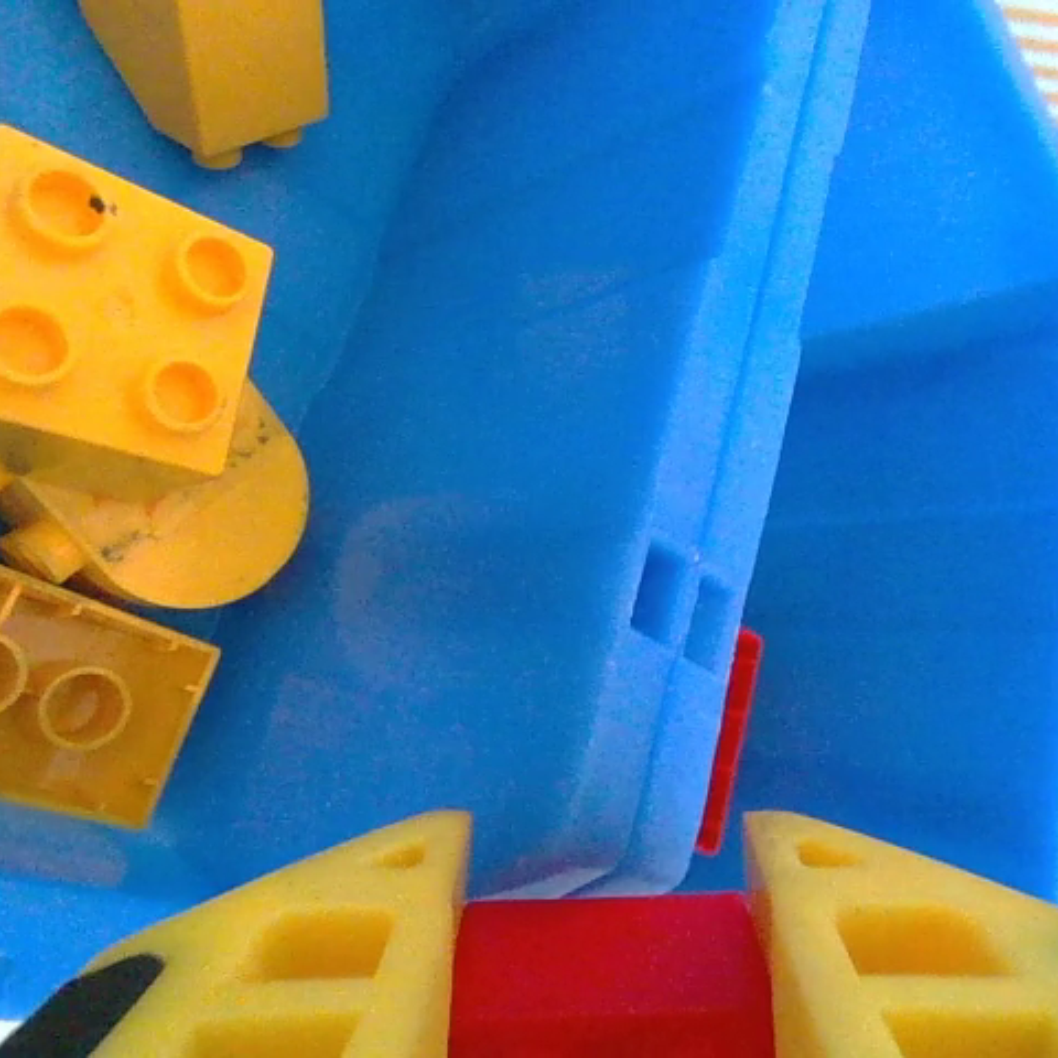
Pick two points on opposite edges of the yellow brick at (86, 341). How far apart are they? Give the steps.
Actual size ≈ 4.3 cm
Opposite edges: (51, 482), (126, 182)
Size in pixels = √((126 - 51)² + (482 - 182)²) = 309 px
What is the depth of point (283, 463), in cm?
15.2
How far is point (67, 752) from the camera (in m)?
0.133
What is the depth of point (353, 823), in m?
0.121
